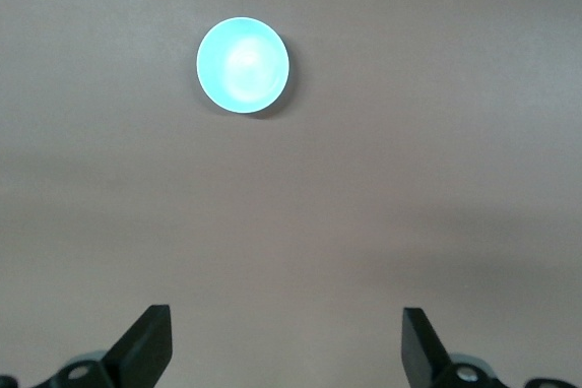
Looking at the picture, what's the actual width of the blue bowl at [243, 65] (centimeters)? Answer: roughly 12.2 centimeters
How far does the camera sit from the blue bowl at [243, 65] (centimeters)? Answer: 54.1 centimeters or so.
